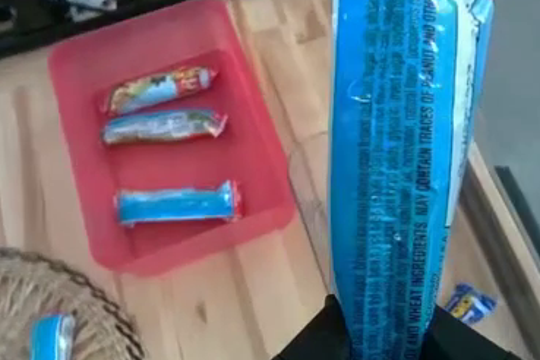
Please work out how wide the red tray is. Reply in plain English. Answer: Just about 20.0cm.
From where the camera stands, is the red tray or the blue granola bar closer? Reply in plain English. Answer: Should be the blue granola bar.
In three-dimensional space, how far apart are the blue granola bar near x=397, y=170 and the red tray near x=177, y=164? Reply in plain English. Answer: They're about 46.0cm apart.
